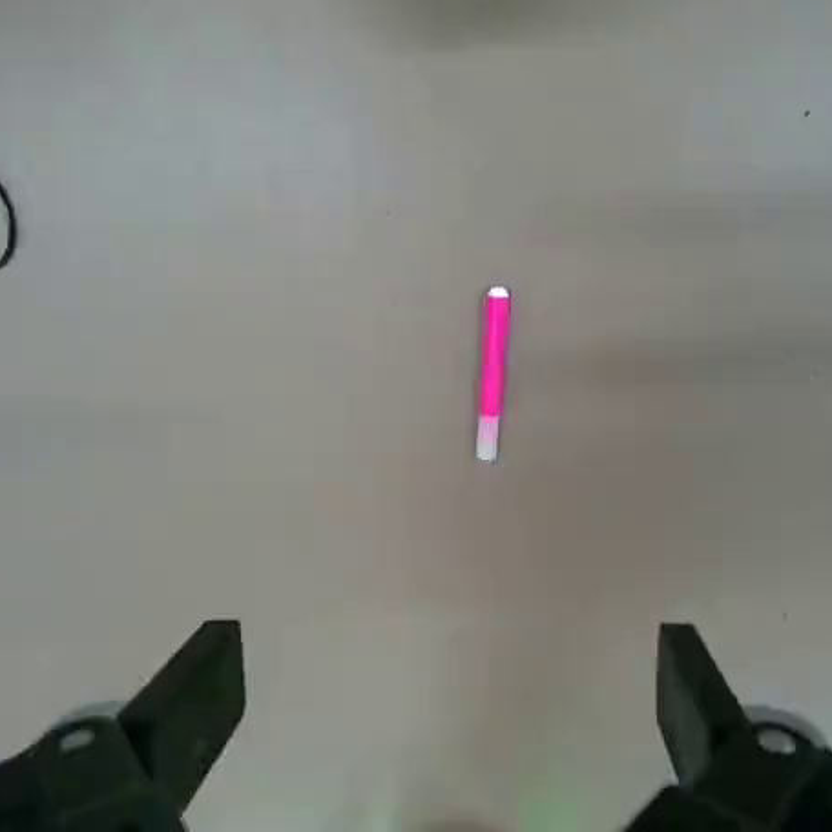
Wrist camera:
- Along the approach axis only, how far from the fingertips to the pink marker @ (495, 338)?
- 37.8 centimeters from the fingertips.
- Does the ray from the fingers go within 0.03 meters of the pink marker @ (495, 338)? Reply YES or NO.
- NO.
